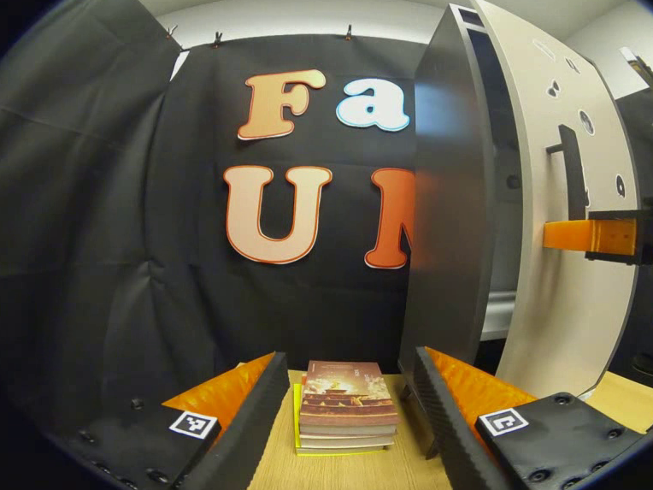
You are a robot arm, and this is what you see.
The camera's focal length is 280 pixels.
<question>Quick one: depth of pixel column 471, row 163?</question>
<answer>Approximately 0.31m.</answer>
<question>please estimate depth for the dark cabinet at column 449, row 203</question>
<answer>Around 0.39m.</answer>
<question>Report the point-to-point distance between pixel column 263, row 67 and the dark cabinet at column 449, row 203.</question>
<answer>I'd say 0.82m.</answer>
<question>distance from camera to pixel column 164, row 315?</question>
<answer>0.73m from the camera.</answer>
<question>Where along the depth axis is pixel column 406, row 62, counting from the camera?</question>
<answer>It's roughly 0.75m from the lens.</answer>
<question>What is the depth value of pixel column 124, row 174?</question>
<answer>Approximately 0.62m.</answer>
